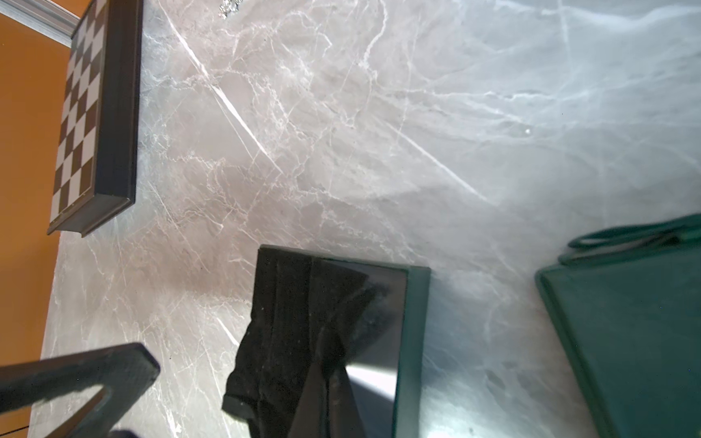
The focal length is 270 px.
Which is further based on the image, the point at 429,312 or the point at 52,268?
the point at 52,268

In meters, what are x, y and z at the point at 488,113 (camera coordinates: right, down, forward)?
(0.063, -0.045, 0.131)

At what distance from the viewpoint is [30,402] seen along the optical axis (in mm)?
71

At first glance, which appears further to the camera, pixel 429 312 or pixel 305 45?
pixel 305 45

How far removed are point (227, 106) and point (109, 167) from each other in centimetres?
17.2

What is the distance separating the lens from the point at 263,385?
0.109 m

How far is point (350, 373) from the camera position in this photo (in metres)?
0.095

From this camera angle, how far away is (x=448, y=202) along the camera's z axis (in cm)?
13.4

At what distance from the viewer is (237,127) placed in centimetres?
22.1

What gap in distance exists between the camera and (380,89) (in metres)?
0.160

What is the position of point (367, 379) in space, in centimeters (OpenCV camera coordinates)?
(0.6, 5.1, 9.3)

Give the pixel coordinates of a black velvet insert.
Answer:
(284, 328)

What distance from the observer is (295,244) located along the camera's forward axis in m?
0.174

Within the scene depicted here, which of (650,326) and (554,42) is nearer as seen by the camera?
(650,326)

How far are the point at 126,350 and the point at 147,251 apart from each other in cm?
23.0

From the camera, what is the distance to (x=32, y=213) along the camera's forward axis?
42.5 cm

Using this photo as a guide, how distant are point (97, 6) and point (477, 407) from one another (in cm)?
58.6

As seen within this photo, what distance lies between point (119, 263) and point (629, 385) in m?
0.404
